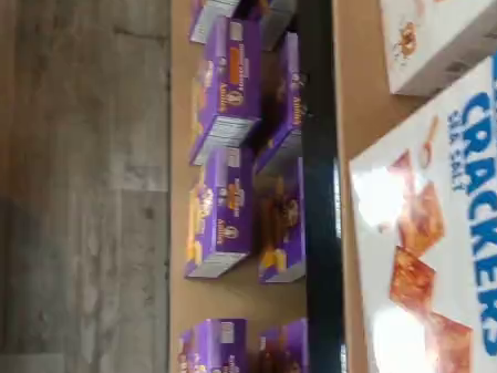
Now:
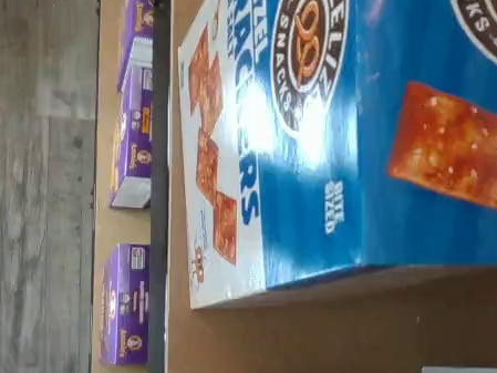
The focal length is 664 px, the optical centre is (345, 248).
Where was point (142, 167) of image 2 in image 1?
[230, 242]
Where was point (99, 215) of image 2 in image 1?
[173, 284]
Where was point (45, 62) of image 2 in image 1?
[118, 138]
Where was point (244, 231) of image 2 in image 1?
[486, 361]
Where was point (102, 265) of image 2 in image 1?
[177, 335]
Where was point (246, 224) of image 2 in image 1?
[491, 355]
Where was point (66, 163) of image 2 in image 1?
[139, 234]
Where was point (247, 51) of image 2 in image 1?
[490, 192]
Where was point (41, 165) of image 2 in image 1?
[115, 238]
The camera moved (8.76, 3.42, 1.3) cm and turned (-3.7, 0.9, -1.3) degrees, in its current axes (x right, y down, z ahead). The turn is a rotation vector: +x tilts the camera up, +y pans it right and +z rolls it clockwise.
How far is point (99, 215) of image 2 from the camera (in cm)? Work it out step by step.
Match in image 1: (173, 284)
Lens distortion: small
Corrected for the turn = (173, 284) rotated by (3.7, -0.9, 1.3) degrees = (162, 237)
Shift in x = 162 - 99 = 63 px
Pixels from centre = 162 - 345 = -183 px
Depth = (focal length * move right - pixels from centre * move ahead) / shift = (664 * 8.76 - (-183) * 1.3) / 63 = (5816.64 - (-237.9)) / 63 = 6054.54 / 63 = 96.1 cm
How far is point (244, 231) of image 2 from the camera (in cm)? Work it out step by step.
Match in image 1: (486, 361)
Lens distortion: small
Corrected for the turn = (486, 361) rotated by (3.7, -0.9, 1.3) degrees = (472, 320)
Shift in x = 472 - 244 = 228 px
Pixels from centre = 472 - 345 = 127 px
Depth = (focal length * move right - pixels from centre * move ahead) / shift = (664 * 8.76 - 127 * 1.3) / 228 = (5816.64 - 165.1) / 228 = 5651.54 / 228 = 24.8 cm
